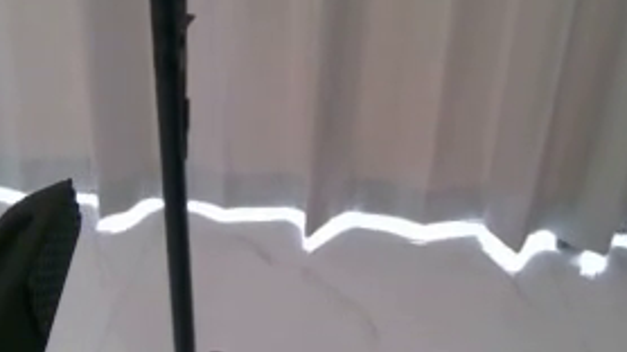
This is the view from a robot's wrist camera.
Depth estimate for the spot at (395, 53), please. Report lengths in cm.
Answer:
136.6 cm
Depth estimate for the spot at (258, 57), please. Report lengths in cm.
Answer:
137.1 cm
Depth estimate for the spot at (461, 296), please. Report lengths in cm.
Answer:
133.6 cm
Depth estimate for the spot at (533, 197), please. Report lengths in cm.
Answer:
142.3 cm
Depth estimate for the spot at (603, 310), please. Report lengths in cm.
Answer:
132.9 cm
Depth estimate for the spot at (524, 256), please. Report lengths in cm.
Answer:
145.8 cm
